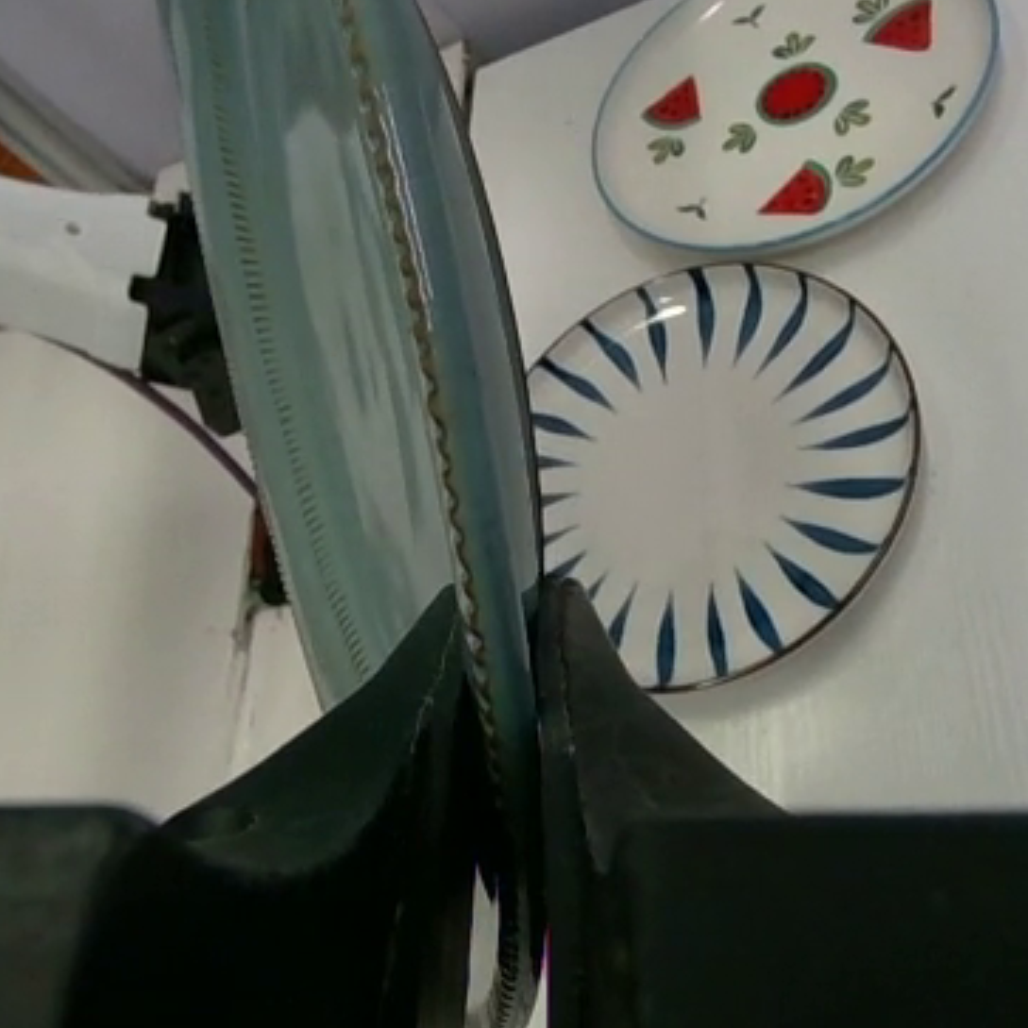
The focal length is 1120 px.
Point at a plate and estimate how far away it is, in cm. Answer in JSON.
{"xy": [808, 86], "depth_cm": 55.5}
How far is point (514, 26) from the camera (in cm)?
71.4
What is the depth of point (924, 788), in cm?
37.6
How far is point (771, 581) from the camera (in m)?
0.435
